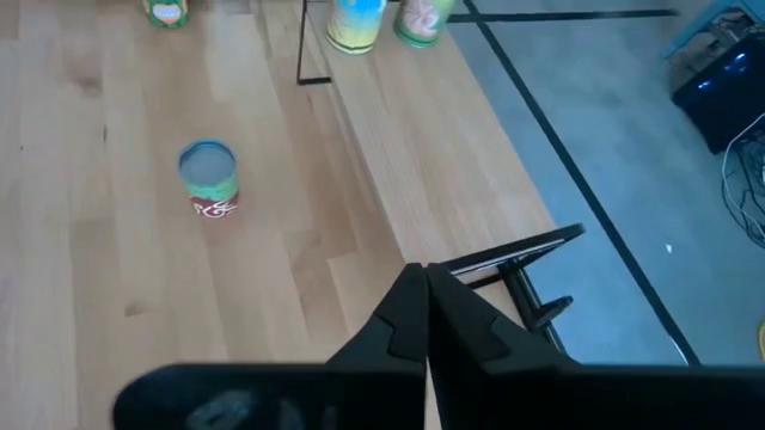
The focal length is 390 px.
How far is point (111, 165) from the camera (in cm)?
49.7
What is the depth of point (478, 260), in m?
0.36
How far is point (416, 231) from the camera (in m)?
0.39
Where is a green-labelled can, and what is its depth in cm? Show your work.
Pixel: (206, 160)
Edge pixels: (205, 141), (210, 216)
Span in the image = sqrt((210 - 205)**2 + (216 - 141)**2) = 75 px
True span ~ 9.4 cm
Distance = focal length * true span / span in the image = 390 * 9.4 / 75 = 48.9 cm
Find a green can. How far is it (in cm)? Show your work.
Pixel: (418, 19)
Edge pixels: (395, 23), (445, 23)
Span in the image = 445 - 395 = 50 px
True span ~ 6.7 cm
Distance = focal length * true span / span in the image = 390 * 6.7 / 50 = 52.3 cm
